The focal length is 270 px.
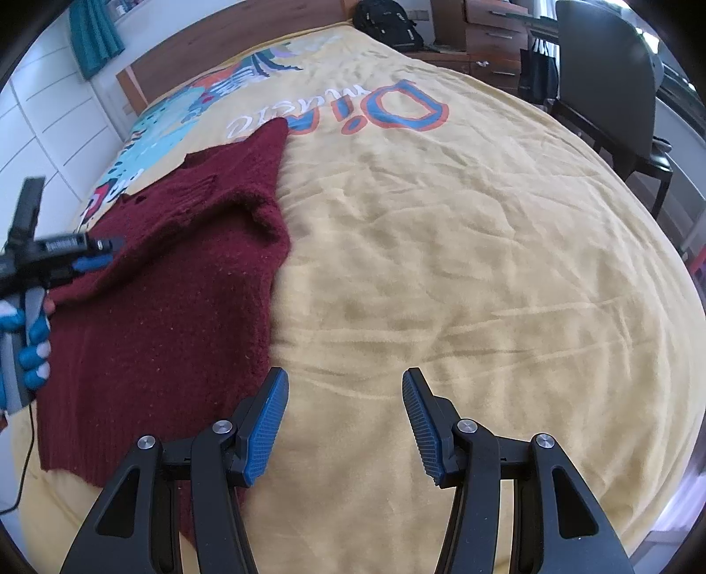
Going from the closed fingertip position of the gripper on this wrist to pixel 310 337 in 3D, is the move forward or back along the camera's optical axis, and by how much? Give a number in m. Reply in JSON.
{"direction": "forward", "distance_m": 0.036}

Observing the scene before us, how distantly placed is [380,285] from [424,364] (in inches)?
2.26

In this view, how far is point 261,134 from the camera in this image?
0.879 feet

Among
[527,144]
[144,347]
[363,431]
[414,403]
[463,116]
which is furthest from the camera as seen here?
[463,116]

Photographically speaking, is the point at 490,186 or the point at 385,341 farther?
the point at 490,186

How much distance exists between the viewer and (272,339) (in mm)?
167

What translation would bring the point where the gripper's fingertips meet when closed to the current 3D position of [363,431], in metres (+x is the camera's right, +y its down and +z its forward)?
(0.007, 0.033, 0.006)

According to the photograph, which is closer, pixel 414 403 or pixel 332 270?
pixel 414 403

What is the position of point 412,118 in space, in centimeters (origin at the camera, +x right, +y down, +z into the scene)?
(8.3, -23.8, 29.0)

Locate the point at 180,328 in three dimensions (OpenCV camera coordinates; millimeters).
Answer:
(-128, 20, 180)

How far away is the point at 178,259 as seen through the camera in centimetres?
21.7

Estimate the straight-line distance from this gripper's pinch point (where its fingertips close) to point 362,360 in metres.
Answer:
0.03

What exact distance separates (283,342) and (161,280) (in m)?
0.15

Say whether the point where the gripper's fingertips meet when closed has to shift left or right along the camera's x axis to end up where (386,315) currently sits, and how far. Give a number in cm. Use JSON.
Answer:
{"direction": "right", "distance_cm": 2.2}

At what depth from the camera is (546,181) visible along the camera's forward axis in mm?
197

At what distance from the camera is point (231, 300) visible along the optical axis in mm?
169

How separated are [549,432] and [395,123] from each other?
34.5cm

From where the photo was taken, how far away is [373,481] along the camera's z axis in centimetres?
12.0

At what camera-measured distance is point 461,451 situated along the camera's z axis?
6.8 cm

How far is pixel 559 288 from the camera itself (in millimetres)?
147

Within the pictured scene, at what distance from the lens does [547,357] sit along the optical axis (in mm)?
131

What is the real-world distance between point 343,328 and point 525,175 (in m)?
0.23

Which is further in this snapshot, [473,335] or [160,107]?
[160,107]

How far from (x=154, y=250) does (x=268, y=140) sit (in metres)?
0.17

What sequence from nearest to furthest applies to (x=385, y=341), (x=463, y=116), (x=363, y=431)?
(x=363, y=431), (x=385, y=341), (x=463, y=116)

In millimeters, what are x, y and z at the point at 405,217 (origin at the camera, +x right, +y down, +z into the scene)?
(43, -64, 196)

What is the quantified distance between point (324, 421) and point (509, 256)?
16.1 cm
